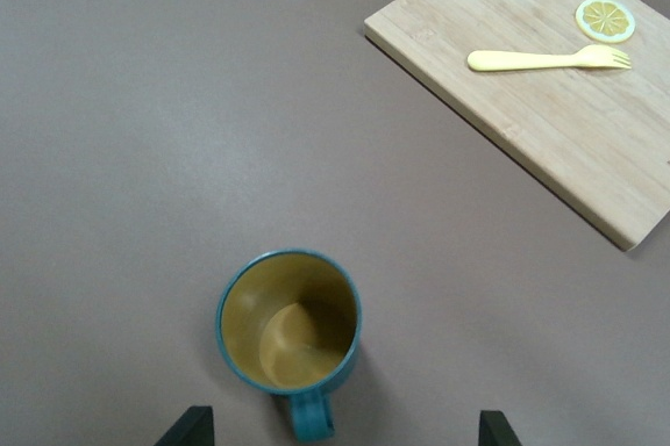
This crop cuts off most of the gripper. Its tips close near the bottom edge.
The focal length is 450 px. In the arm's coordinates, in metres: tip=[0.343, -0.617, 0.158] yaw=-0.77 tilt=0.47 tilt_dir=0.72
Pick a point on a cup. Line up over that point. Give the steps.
Cup: pixel (291, 308)
Spot straight below the gripper: (353, 437)
Gap right in the image ≈ -0.048 m
Gap up in the image ≈ 0.094 m
Image right, in the arm's axes = (cos(yaw), sin(yaw)) = (cos(-0.77), sin(-0.77)) = (0.718, -0.696)
Image up, in the arm's axes = (-sin(yaw), cos(yaw)) = (0.696, 0.718)
Move = gap right · image right + gap up · image up = -0.048 · (0.718, -0.696) + 0.094 · (0.696, 0.718) = (0.031, 0.101) m
New position = tip + move = (0.343, -0.617) + (0.031, 0.101) = (0.374, -0.516) m
Length of the move = √(0.031² + 0.101²) = 0.106 m
Lined up before the move (within 0.02 m)? 0.106 ≥ 0.02, so no
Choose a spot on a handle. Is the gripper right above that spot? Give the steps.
Handle: pixel (311, 407)
Spot straight below the gripper: (353, 437)
Gap right in the image ≈ -0.022 m
Gap up in the image ≈ 0.014 m
Image right, in the arm's axes = (cos(yaw), sin(yaw)) = (cos(-0.77), sin(-0.77)) = (0.718, -0.696)
Image up, in the arm's axes = (-sin(yaw), cos(yaw)) = (0.696, 0.718)
Move = gap right · image right + gap up · image up = -0.022 · (0.718, -0.696) + 0.014 · (0.696, 0.718) = (-0.006, 0.025) m
New position = tip + move = (0.343, -0.617) + (-0.006, 0.025) = (0.337, -0.592) m
Length of the move = √((-0.006)² + 0.025²) = 0.026 m
Lined up (within 0.02 m)? 0.026 ≥ 0.02, so no
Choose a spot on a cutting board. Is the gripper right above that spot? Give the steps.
Cutting board: pixel (619, 142)
Spot straight below the gripper: (353, 437)
Gap right in the image ≈ 0.236 m
Gap up in the image ≈ 0.242 m
Image right, in the arm's axes = (cos(yaw), sin(yaw)) = (cos(-0.77), sin(-0.77)) = (0.718, -0.696)
Image up, in the arm's axes = (-sin(yaw), cos(yaw)) = (0.696, 0.718)
Move = gap right · image right + gap up · image up = 0.236 · (0.718, -0.696) + 0.242 · (0.696, 0.718) = (0.338, 0.010) m
New position = tip + move = (0.343, -0.617) + (0.338, 0.010) = (0.681, -0.607) m
Length of the move = √(0.338² + 0.010²) = 0.338 m
Lined up (within 0.02 m)? 0.338 ≥ 0.02, so no
